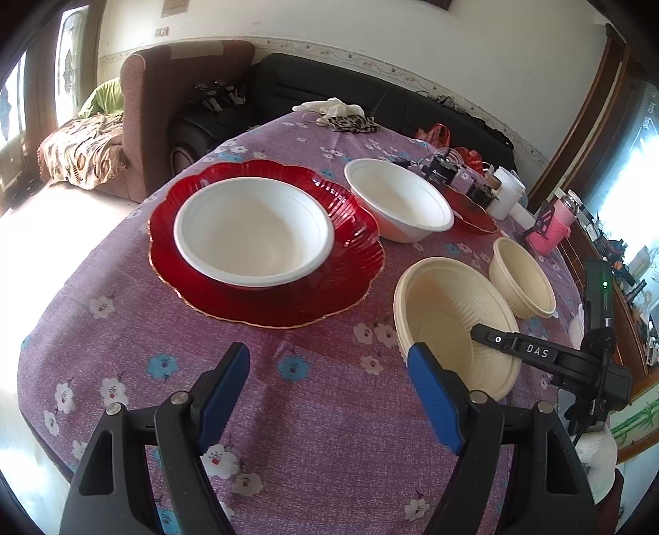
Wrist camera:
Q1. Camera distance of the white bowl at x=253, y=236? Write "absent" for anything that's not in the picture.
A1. about 23.2 cm

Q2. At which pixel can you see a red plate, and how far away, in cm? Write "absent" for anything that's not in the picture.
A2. x=342, y=284, 20.6 cm

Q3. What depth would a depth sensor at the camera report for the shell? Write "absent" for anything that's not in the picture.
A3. absent

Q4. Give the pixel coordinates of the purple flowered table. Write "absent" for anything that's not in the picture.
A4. x=313, y=420

